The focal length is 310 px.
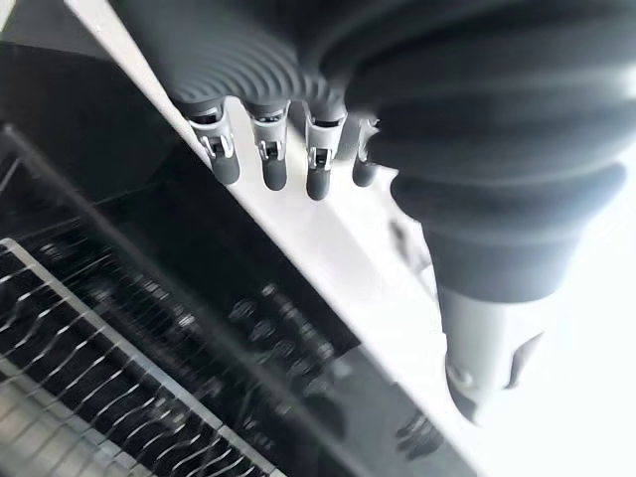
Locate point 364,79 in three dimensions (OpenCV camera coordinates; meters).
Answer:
(0.008, -0.034, 0.059)

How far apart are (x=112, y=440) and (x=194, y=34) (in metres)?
0.422

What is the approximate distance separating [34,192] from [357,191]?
242 millimetres

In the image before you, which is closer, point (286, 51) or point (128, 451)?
point (286, 51)

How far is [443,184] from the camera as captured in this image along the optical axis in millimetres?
62

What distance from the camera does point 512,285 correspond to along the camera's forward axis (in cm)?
6.8

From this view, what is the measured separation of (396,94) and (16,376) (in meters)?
0.426

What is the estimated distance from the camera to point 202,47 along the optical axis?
0.066m

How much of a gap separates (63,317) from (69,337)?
0.022 metres

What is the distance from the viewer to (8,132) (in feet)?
0.697

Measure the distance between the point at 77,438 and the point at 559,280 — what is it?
0.460 meters

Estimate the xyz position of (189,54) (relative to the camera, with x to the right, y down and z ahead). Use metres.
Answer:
(-0.030, -0.045, 0.069)

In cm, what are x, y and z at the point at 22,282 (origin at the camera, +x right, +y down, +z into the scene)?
(-25.7, 2.4, 26.1)

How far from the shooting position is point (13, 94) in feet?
0.663

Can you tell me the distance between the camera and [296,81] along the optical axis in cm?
7.6

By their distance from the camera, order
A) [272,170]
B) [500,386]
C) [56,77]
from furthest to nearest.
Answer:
[56,77]
[272,170]
[500,386]

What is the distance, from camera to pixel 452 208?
0.062 metres

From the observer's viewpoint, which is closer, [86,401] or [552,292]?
[552,292]

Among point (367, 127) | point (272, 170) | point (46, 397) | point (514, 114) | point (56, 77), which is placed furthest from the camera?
point (46, 397)

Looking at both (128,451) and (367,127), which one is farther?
(128,451)

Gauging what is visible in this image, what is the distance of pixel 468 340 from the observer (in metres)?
0.088

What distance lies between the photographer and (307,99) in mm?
85
